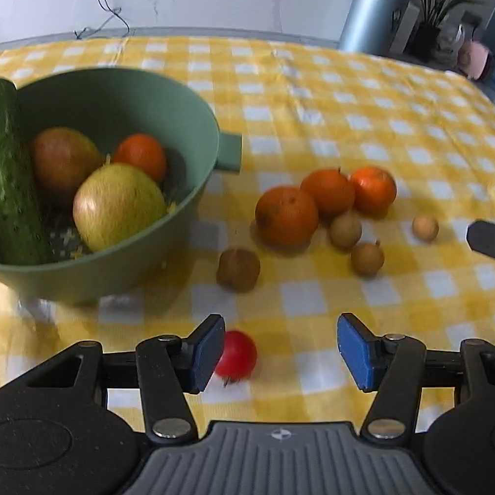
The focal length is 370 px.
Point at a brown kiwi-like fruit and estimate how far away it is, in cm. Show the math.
Pixel: (238, 269)
Opposite edges: (218, 265), (259, 274)
Size in pixels = √((259 − 218)² + (274 − 265)²) = 42 px
Physical size ≈ 2.8 cm
Distance = focal length × physical size ÷ size in pixels = 370 × 2.8 ÷ 42 = 24.7 cm
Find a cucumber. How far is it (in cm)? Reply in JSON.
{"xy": [7, 172], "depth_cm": 18.3}
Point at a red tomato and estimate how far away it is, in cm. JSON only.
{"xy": [237, 354], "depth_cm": 19.7}
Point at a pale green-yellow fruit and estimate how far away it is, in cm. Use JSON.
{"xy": [116, 206], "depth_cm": 19.8}
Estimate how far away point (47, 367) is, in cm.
7.4
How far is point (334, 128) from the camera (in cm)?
40.0
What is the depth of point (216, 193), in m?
0.30
